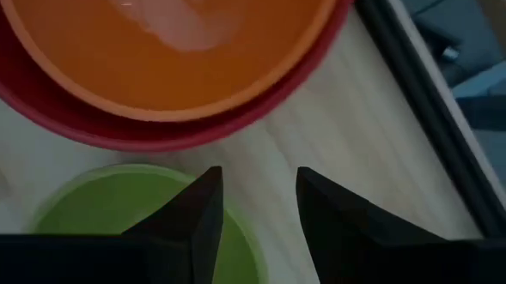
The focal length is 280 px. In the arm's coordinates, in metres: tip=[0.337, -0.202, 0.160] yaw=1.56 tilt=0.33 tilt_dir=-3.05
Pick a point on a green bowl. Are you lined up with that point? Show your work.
Green bowl: pixel (129, 215)
Spot straight below the gripper: (249, 145)
Offset right in the image ≈ -0.118 m
Offset up in the image ≈ -0.069 m
Image right, in the arm's axes = (cos(yaw), sin(yaw)) = (cos(1.56), sin(1.56)) = (0.011, 1.000)
Image up, in the arm's axes = (-sin(yaw), cos(yaw)) = (-1.000, 0.011)
Move = offset right × image right + offset up × image up = -0.118 × (0.011, 1.000) + (-0.069) × (-1.000, 0.011) = (0.068, -0.119) m
Goal = tip + move = (0.337, -0.202) + (0.068, -0.119) = (0.405, -0.321) m
Length of the move = √(0.068² + (-0.119)²) = 0.137 m
Lined up (within 0.02 m)? 0.137 ≥ 0.02, so no
